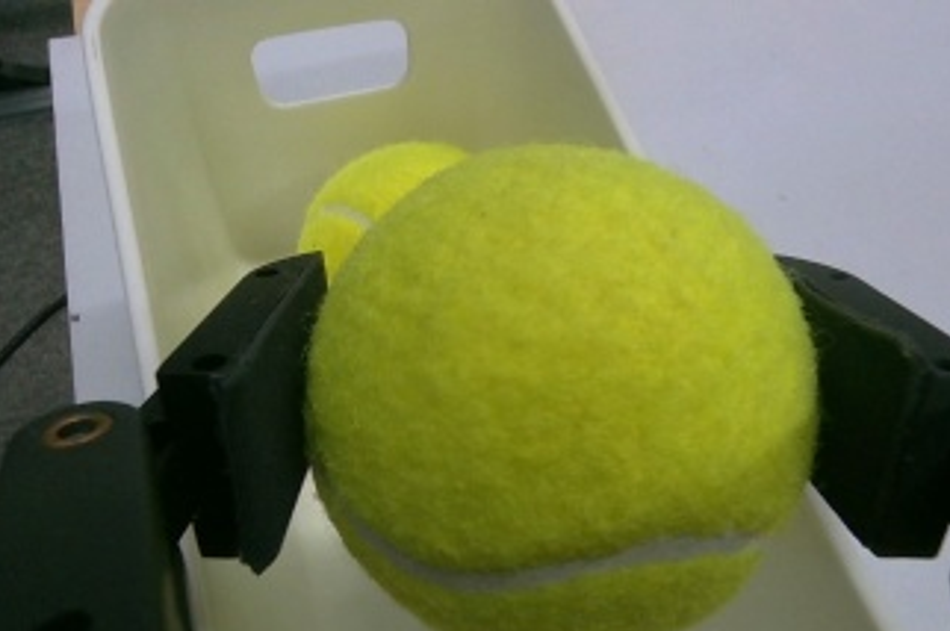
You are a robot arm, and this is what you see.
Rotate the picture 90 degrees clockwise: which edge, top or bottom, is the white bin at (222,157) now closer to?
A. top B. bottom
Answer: A
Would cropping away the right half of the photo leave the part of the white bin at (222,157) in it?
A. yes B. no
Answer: A
